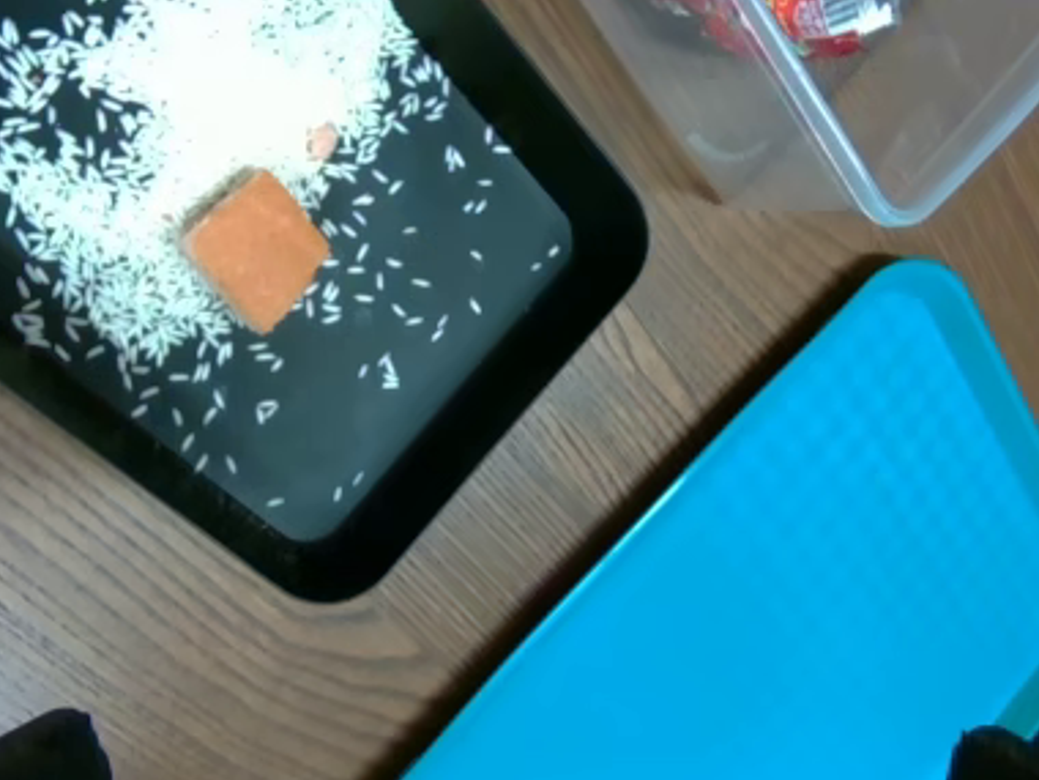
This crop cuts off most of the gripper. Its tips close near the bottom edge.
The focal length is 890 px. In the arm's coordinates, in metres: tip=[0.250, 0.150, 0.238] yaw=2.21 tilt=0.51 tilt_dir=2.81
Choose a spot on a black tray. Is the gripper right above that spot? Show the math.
Black tray: at (356, 458)
Where the gripper would land: (234, 423)
Error right in the image ≈ 0.044 m
Error up in the image ≈ -0.016 m
Image right, in the arm's axes = (cos(yaw), sin(yaw)) = (cos(2.21), sin(2.21)) = (-0.597, 0.803)
Image up, in the arm's axes = (-sin(yaw), cos(yaw)) = (-0.803, -0.597)
Move = error right × image right + error up × image up = 0.044 × (-0.597, 0.803) + (-0.016) × (-0.803, -0.597) = (-0.013, 0.045) m
New position = tip + move = (0.250, 0.150) + (-0.013, 0.045) = (0.237, 0.195) m
Distance to move = √((-0.013)² + 0.045²) = 0.047 m
Lined up (within 0.02 m)? 0.047 ≥ 0.02, so no
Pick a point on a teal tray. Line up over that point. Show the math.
Teal tray: at (843, 606)
Where the gripper would land: (234, 423)
Error right in the image ≈ 0.293 m
Error up in the image ≈ -0.110 m
Image right, in the arm's axes = (cos(yaw), sin(yaw)) = (cos(2.21), sin(2.21)) = (-0.597, 0.803)
Image up, in the arm's axes = (-sin(yaw), cos(yaw)) = (-0.803, -0.597)
Move = error right × image right + error up × image up = 0.293 × (-0.597, 0.803) + (-0.110) × (-0.803, -0.597) = (-0.087, 0.301) m
New position = tip + move = (0.250, 0.150) + (-0.087, 0.301) = (0.163, 0.451) m
Distance to move = √((-0.087)² + 0.301²) = 0.313 m
Lined up before moving (within 0.02 m)? 0.313 ≥ 0.02, so no
